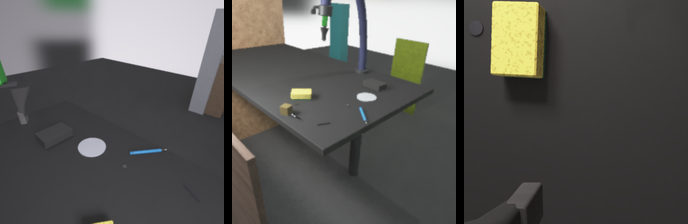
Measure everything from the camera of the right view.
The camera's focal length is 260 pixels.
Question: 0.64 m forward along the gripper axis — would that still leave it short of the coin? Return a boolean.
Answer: False

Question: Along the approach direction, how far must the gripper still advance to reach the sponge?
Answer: 0.229 m

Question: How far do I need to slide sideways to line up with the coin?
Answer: Left 0.192 m

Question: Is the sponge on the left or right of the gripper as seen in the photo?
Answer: Left

